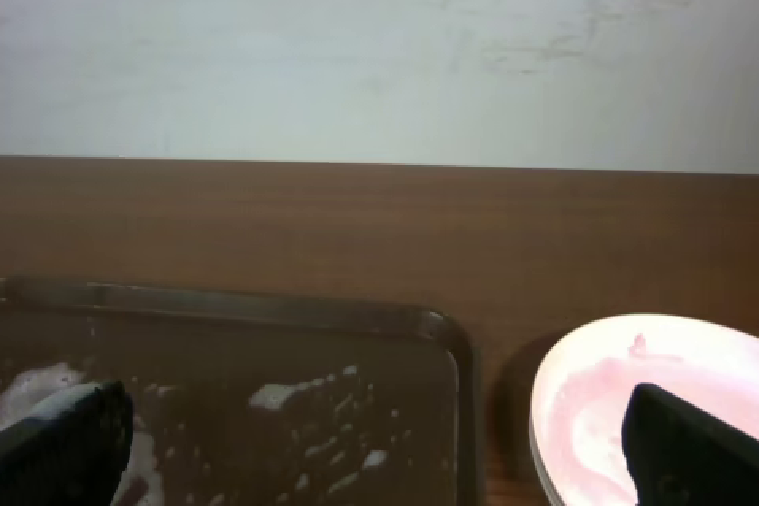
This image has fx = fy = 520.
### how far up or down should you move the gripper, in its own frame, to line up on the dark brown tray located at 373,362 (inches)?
down: 6.1 in

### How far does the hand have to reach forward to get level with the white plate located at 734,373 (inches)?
roughly 6.8 in

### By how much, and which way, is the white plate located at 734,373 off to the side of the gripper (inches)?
right: 8.5 in

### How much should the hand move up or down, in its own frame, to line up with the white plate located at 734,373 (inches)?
down: 5.6 in

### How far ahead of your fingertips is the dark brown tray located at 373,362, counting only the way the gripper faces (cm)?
roughly 19.6 cm

